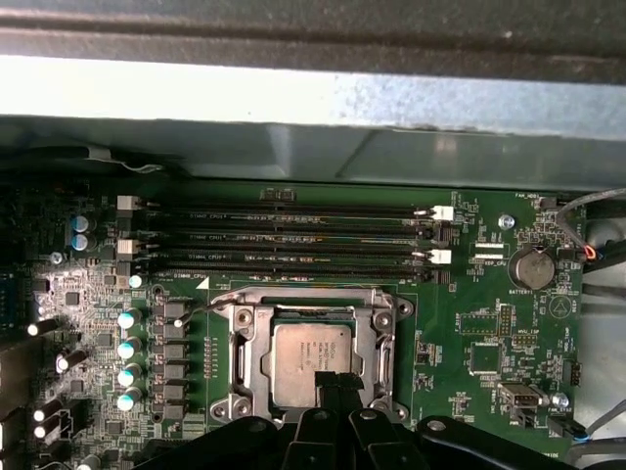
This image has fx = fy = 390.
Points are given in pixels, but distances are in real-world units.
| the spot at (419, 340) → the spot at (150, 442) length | 0.149m |
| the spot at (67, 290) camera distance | 0.194m |
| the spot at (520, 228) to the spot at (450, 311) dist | 0.057m |
